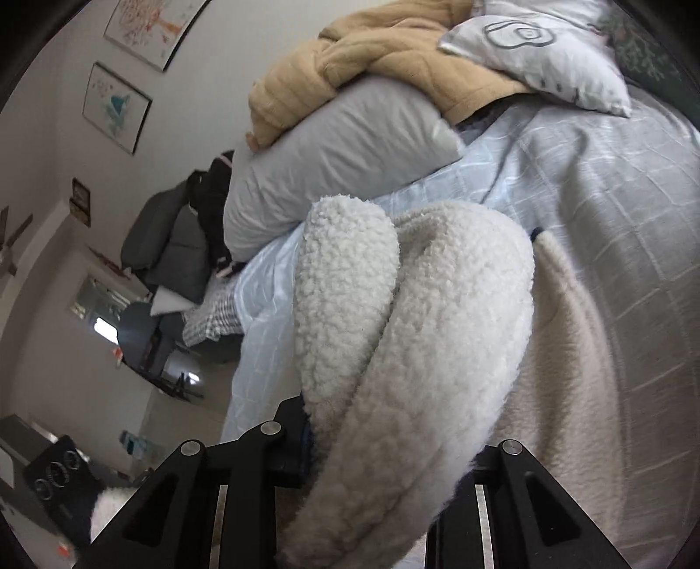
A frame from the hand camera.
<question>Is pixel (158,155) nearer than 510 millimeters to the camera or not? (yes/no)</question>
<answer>no</answer>
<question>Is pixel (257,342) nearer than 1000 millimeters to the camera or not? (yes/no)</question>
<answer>yes</answer>
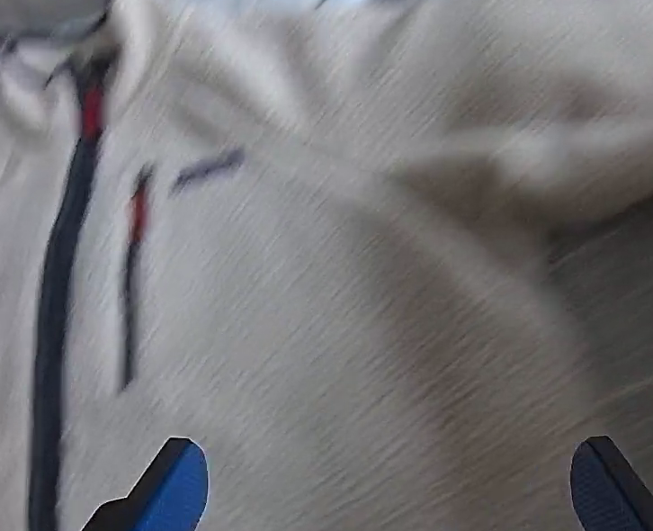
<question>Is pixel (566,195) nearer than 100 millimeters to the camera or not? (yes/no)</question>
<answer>no</answer>
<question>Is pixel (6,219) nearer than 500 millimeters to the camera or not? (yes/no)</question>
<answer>yes</answer>
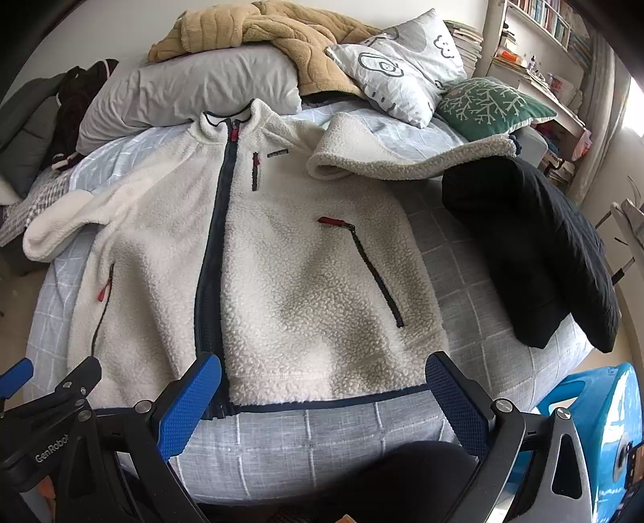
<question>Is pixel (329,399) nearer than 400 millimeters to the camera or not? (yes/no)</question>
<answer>yes</answer>
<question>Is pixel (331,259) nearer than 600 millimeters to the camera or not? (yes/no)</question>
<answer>yes</answer>
